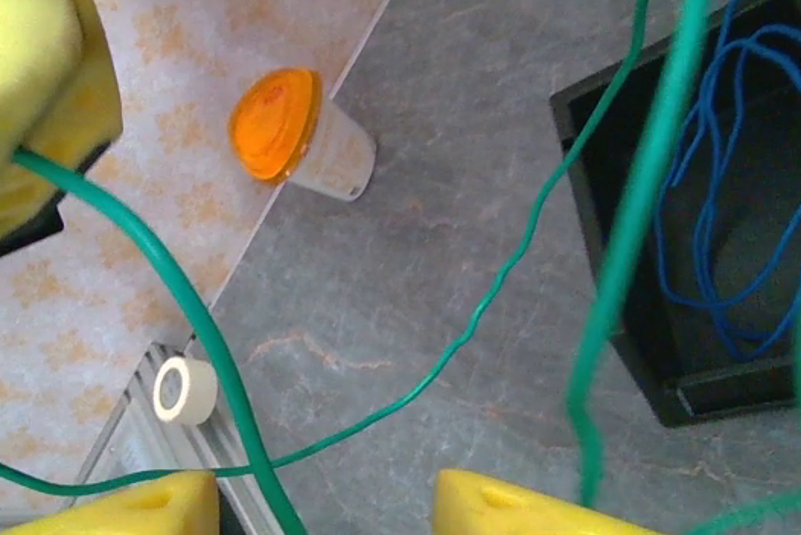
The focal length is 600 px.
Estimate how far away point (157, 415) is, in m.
0.679
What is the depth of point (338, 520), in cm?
45.9
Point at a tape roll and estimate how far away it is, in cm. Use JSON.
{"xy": [185, 389], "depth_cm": 59.2}
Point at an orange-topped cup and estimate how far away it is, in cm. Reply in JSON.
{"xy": [293, 134], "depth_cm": 45.8}
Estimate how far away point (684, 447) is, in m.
0.312
